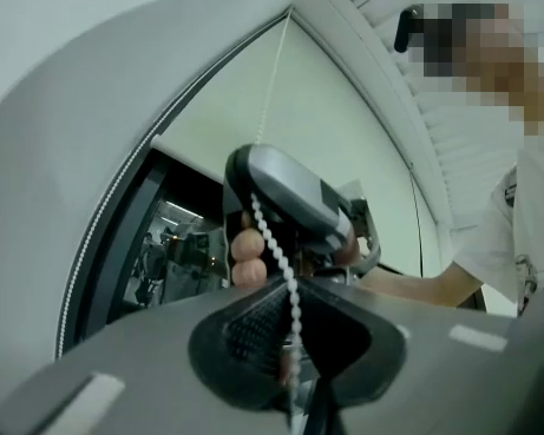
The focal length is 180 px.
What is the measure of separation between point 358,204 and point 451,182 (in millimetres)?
2740

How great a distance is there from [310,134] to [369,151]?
48.4 centimetres

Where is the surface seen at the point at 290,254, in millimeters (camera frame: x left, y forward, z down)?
(-17, 159, 33)

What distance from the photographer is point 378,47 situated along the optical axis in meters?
0.701

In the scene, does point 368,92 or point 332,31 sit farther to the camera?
point 368,92

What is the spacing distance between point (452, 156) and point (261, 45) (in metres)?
2.230

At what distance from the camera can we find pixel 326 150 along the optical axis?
0.535 meters

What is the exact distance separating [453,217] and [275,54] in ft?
12.297

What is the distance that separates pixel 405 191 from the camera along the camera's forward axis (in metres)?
1.105

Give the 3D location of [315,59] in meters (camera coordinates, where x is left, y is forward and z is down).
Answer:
(-0.200, 0.656, -0.774)

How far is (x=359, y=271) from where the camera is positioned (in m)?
0.146

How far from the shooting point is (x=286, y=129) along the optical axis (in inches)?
17.25

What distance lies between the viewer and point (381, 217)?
2.358ft

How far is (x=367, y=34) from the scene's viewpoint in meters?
0.645

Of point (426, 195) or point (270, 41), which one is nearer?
point (270, 41)

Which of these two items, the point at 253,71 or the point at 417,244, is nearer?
the point at 253,71

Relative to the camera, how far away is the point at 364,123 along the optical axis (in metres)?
0.836

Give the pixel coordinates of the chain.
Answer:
(275, 245)
